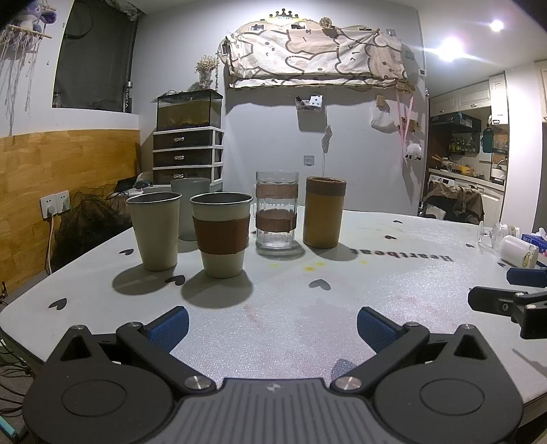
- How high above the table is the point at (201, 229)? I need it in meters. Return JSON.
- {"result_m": 0.069}
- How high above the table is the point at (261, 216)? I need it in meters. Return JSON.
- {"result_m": 0.051}
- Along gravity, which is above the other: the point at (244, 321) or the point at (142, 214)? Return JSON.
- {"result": "point at (142, 214)"}
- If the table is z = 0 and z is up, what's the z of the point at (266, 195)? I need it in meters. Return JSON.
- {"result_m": 0.089}
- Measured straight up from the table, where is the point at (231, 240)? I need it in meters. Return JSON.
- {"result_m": 0.055}
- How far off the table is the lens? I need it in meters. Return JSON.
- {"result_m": 0.162}
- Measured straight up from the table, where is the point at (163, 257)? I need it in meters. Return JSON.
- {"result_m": 0.021}
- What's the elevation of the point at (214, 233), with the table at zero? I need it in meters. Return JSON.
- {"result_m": 0.065}
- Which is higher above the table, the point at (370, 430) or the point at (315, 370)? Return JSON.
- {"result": "point at (370, 430)"}
